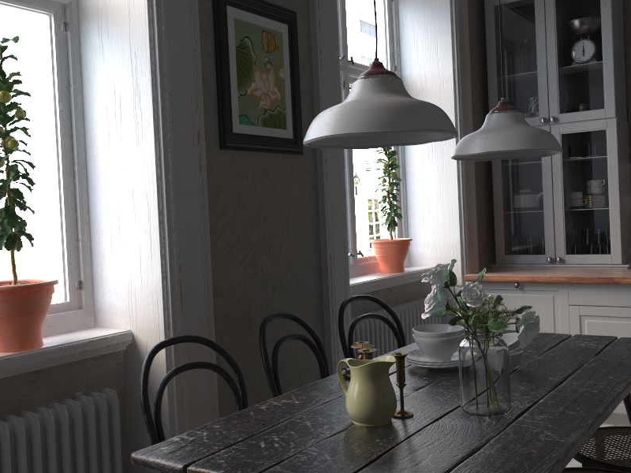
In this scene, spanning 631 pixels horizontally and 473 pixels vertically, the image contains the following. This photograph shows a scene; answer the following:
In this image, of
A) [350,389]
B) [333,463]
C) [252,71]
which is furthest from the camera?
[252,71]

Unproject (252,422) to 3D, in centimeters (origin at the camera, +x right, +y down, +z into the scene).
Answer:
(-17, 50, 189)

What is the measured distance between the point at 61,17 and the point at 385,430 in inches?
72.5

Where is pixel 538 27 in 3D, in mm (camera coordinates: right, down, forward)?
(1439, -1353, 4495)

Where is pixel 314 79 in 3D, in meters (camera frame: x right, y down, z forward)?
(-0.01, -0.70, 3.11)

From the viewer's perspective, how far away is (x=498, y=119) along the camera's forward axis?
7.84ft

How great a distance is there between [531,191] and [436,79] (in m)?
0.97

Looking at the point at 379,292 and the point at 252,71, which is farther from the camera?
the point at 379,292

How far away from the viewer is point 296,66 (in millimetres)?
2987

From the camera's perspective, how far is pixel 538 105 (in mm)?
4538

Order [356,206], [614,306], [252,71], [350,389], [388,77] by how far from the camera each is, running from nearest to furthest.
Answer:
[388,77] < [350,389] < [252,71] < [614,306] < [356,206]

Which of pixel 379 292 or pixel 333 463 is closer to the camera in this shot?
pixel 333 463

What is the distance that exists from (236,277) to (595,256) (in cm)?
267

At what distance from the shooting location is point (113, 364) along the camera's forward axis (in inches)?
96.8

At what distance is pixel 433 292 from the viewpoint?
73.5 inches

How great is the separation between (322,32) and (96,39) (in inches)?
41.8

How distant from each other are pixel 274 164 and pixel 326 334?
817 mm

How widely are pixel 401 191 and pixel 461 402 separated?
9.26 ft

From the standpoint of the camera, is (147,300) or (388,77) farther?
(147,300)

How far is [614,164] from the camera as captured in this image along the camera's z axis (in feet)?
14.0

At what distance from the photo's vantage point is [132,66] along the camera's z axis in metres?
2.39

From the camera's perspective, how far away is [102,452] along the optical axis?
2.29 meters

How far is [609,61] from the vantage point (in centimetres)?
426
